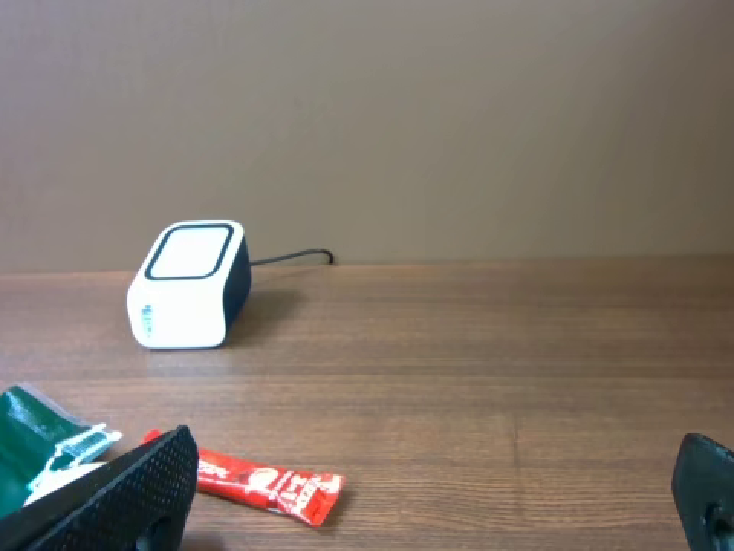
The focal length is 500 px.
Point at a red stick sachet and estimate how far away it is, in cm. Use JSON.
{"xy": [276, 489], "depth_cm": 30.0}
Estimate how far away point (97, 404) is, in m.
0.40
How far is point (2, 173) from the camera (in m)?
0.59
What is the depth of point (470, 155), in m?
0.58
